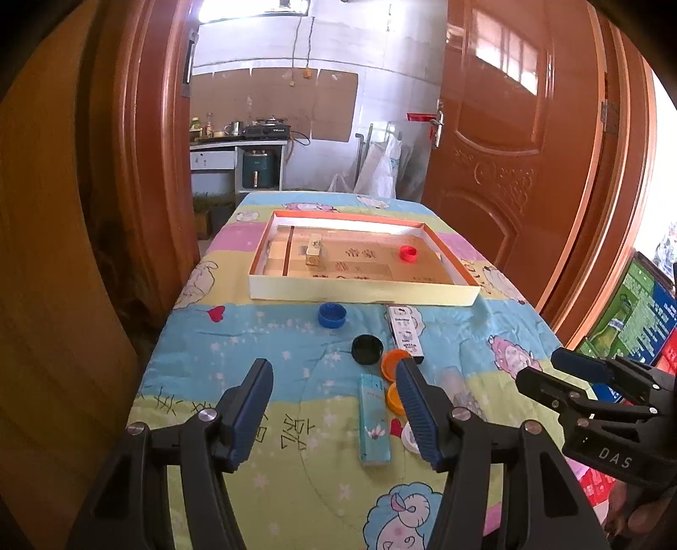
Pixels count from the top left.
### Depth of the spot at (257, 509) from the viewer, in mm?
About 122 millimetres from the camera.

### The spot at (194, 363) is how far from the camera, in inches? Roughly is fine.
Its depth is about 8 inches.

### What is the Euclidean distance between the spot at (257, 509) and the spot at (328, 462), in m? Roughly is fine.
Around 0.06 metres.

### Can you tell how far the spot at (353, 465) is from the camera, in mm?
Around 159 millimetres.

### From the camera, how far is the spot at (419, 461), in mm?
About 163 millimetres.

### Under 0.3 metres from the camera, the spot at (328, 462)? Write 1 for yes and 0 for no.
1

